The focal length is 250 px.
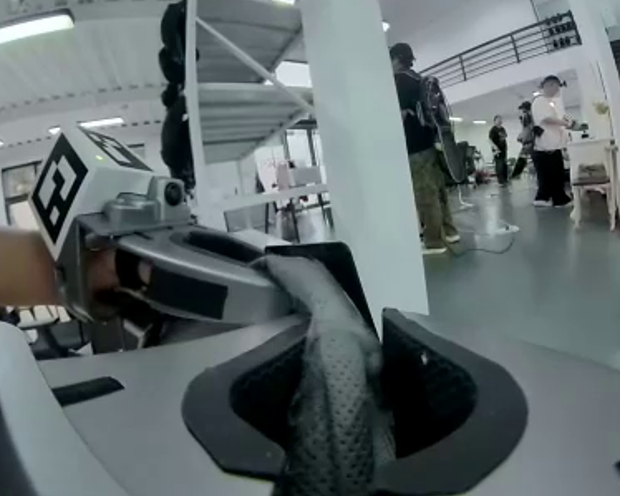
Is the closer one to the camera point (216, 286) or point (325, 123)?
point (216, 286)

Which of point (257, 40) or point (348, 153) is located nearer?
point (348, 153)

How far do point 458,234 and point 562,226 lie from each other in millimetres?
997

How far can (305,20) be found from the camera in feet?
2.310

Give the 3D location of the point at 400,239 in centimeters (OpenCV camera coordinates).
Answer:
(31.3, -2.2, 83.9)

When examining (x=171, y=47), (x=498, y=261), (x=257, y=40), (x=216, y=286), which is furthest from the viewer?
(x=498, y=261)

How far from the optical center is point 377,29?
66.2 cm

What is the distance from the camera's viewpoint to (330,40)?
638mm

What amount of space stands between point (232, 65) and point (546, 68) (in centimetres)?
608.2

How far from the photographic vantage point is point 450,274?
59.95 inches

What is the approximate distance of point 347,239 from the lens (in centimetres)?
86.9

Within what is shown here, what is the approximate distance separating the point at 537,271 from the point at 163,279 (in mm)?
1769

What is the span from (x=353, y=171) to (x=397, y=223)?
0.783ft

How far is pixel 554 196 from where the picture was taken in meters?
2.100

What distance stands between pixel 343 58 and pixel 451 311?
48.51 inches

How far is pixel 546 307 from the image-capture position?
87.8 cm

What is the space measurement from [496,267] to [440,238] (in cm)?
58.1

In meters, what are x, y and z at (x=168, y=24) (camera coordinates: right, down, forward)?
(-0.508, -0.687, 0.580)

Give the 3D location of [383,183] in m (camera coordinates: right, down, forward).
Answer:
(0.238, -0.206, 0.766)

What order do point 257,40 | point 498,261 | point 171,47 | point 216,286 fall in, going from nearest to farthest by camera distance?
point 216,286 → point 171,47 → point 257,40 → point 498,261

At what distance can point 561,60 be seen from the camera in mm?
2494

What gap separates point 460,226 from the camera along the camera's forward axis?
240.5cm
